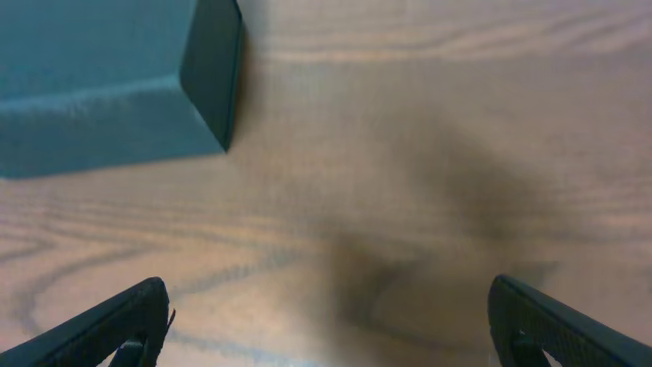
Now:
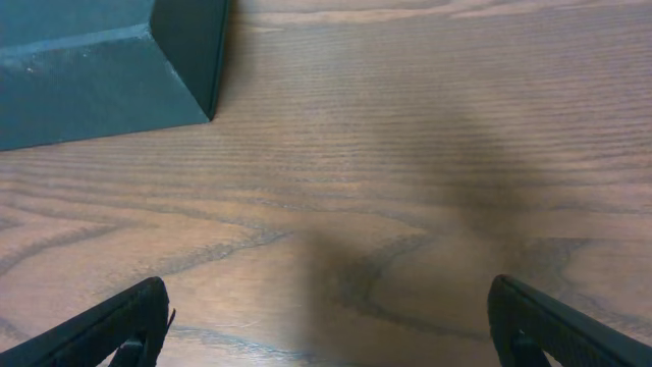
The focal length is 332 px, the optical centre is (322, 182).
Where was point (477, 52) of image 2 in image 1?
[466, 90]
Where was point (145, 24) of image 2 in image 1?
[175, 76]
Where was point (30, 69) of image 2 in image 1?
[73, 113]
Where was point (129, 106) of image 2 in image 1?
[155, 140]
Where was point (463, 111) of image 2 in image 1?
[454, 144]
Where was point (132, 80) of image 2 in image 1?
[160, 119]
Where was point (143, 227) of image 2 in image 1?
[167, 250]
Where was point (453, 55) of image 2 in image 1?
[445, 92]
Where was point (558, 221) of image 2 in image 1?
[538, 245]
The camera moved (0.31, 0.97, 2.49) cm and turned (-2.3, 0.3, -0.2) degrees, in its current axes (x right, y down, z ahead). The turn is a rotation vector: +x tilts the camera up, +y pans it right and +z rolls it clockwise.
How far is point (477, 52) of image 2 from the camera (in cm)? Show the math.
Same point in image 1: (466, 90)
Lens distortion: small
Without the rotation = (466, 90) rotated by (2.3, -0.3, 0.2) degrees = (466, 76)
Parallax in y = 76 - 52 = 24 px
Pixels from centre = 76 - 182 = -106 px
Depth = (focal length × move down - pixels from centre × move ahead) / parallax = (332 × 0.97 - (-106) × 2.49) / 24 = (322.04 - (-263.94)) / 24 = 585.98 / 24 = 24.4 cm
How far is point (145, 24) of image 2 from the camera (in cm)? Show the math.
Same point in image 1: (175, 76)
Lens distortion: small
Without the rotation = (175, 76) rotated by (2.3, -0.3, 0.2) degrees = (171, 60)
Parallax in y = 60 - 24 = 36 px
Pixels from centre = 60 - 182 = -122 px
Depth = (focal length × move down - pixels from centre × move ahead) / parallax = (332 × 0.97 - (-122) × 2.49) / 36 = (322.04 - (-303.78)) / 36 = 625.82 / 36 = 17.4 cm
